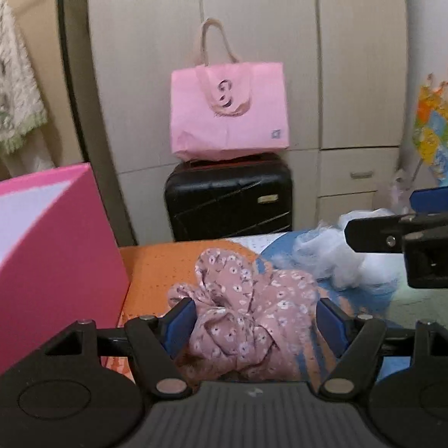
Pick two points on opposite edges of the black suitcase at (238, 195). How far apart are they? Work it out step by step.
Real span ≈ 34.2 cm
Endpoints: (166, 204), (292, 190)
Apparent span = √((292 - 166)² + (204 - 190)²) = 127 px
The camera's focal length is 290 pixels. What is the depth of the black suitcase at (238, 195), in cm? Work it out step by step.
Depth = focal length × real span / apparent span = 290 × 34.2 / 127 = 78.1 cm
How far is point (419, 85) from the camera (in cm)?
77.7
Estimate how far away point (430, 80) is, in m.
0.596
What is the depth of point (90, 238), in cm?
17.2
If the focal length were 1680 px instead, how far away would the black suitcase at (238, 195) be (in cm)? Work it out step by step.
Depth = focal length × real span / apparent span = 1680 × 34.2 / 127 = 452.4 cm
